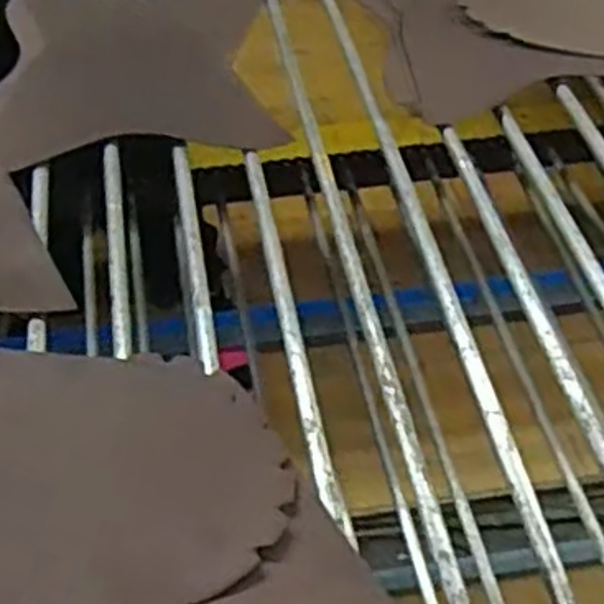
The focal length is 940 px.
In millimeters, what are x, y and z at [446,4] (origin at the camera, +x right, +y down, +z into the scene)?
(141, -290, 930)

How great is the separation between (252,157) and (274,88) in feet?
0.422

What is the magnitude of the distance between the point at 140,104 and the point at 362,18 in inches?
9.48

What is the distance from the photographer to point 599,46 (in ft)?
2.923

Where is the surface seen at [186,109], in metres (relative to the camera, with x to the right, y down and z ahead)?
(-0.103, -0.170, 0.835)

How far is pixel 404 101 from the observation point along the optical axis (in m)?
0.822

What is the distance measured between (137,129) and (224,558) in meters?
0.415

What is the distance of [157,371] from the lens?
61.4cm

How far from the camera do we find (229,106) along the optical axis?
2.796 ft

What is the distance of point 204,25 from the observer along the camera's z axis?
0.915 metres

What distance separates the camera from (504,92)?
84.1 centimetres

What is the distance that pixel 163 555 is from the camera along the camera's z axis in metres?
0.524

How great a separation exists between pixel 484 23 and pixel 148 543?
2.010 feet

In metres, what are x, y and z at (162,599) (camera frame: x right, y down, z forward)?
(-0.076, 0.162, 0.502)

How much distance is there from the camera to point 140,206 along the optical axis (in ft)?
2.653

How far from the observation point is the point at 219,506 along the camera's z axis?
54.4cm

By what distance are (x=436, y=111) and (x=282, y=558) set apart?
445 mm

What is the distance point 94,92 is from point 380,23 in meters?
0.281
